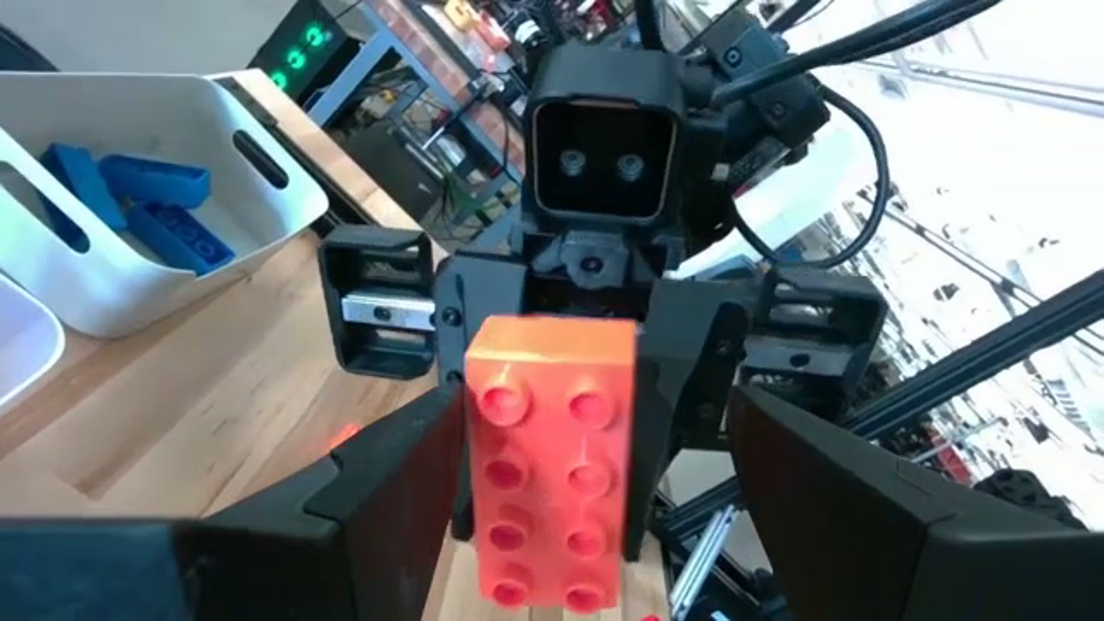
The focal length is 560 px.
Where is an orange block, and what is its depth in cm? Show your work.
Pixel: (549, 364)
Endpoints: (471, 461), (626, 467)
Size in the image = √((626 − 471)² + (467 − 461)²) = 155 px
True size ≈ 3.3 cm
Depth = focal length × true size ÷ size in the image = 560 × 3.3 ÷ 155 = 11.9 cm
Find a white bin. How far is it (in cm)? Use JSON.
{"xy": [159, 118], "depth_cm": 41.3}
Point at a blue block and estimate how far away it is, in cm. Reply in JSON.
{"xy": [166, 230], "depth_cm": 38.3}
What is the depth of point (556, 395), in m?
0.114
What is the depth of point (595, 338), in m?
0.121
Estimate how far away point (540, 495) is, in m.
0.123
